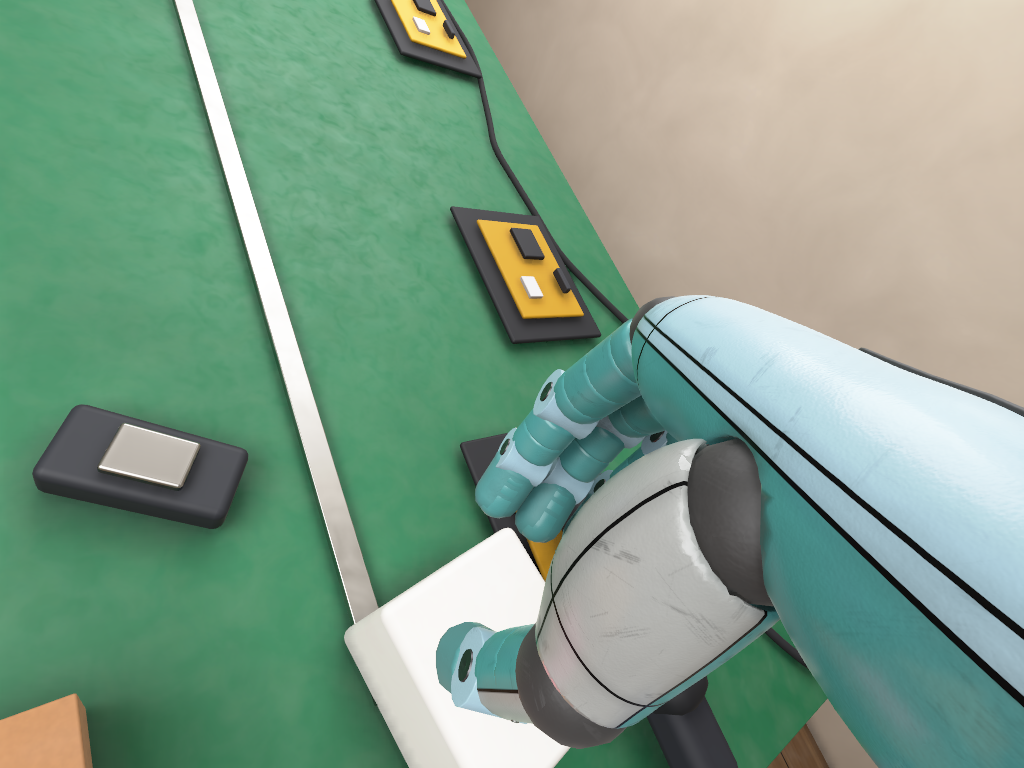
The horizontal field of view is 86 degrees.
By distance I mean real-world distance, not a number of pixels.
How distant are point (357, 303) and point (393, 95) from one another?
0.574 m

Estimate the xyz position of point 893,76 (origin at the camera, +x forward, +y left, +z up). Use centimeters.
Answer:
(143.8, -100.5, 81.0)

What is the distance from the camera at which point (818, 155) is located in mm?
1596

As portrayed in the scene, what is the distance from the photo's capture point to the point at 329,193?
34.77 inches

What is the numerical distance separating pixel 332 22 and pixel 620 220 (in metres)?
1.312

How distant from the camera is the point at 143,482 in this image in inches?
19.71

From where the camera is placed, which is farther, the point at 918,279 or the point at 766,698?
the point at 918,279

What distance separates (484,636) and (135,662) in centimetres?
48.9

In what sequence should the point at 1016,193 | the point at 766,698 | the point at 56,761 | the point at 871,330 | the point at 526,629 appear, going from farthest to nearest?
the point at 871,330 > the point at 1016,193 > the point at 766,698 > the point at 56,761 > the point at 526,629

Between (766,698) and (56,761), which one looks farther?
(766,698)

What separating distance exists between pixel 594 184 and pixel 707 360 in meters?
2.321

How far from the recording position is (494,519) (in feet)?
2.318

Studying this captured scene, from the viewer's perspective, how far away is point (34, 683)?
43.6 cm

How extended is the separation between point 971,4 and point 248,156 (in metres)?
1.671

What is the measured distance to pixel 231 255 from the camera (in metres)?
0.730

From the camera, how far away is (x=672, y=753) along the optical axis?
63.1 cm

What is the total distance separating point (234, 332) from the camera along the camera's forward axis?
676 millimetres

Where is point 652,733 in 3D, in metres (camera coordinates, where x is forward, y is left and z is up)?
(0.692, -0.178, -0.444)

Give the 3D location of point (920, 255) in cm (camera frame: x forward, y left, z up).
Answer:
(143.3, -107.3, 33.8)

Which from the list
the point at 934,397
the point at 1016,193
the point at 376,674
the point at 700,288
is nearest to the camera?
the point at 934,397

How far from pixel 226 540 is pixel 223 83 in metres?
0.748

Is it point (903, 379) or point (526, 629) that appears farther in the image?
point (526, 629)

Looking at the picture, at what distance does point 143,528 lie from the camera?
525mm
